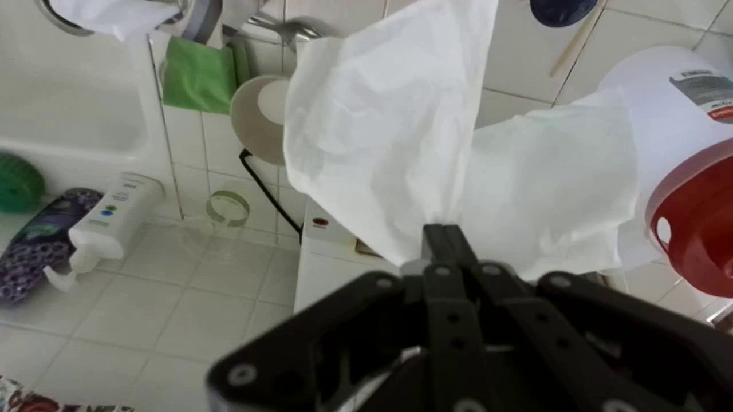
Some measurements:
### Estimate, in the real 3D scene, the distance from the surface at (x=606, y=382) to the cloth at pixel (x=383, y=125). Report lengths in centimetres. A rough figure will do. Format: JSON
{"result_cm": 12}

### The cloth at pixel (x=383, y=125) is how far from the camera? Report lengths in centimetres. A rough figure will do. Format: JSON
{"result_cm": 17}

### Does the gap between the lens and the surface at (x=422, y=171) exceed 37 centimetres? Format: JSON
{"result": false}

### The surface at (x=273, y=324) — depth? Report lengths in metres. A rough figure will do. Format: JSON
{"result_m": 0.65}

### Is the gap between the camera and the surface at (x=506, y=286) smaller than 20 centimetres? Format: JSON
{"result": true}

